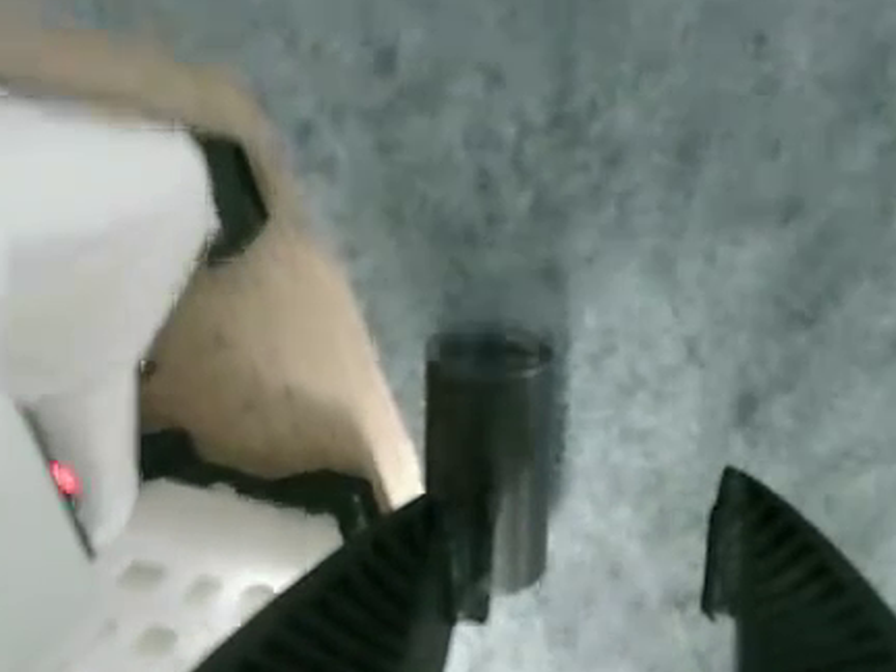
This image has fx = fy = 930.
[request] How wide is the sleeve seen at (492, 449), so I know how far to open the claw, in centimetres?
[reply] Approx. 2 centimetres
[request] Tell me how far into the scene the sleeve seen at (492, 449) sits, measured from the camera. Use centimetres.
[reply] Approx. 13 centimetres
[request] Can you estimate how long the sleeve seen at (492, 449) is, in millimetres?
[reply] Approx. 39 millimetres
